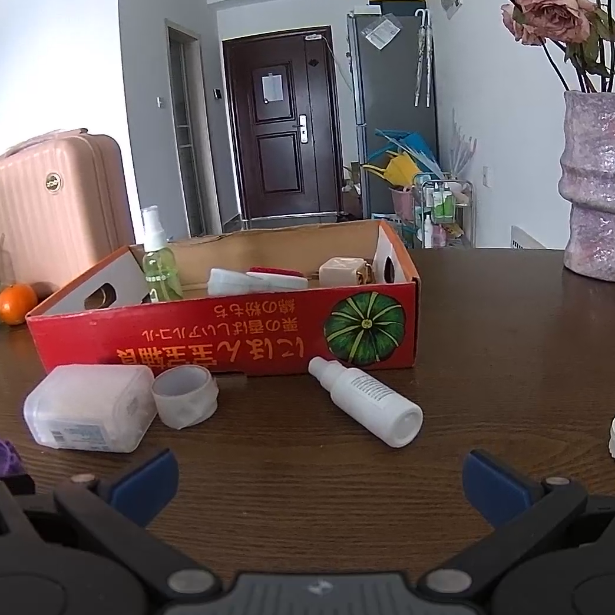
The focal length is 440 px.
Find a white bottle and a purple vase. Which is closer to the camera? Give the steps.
White bottle: at (380, 409), depth ≈ 25.1 cm
Purple vase: at (607, 183), depth ≈ 41.4 cm
Compare the depths: 25.1 < 41.4
Closer: white bottle
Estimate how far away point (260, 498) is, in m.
0.229
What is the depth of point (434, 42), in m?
2.280
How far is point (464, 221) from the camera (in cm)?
191.8
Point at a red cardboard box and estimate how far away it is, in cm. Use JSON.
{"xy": [92, 321], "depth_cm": 31.4}
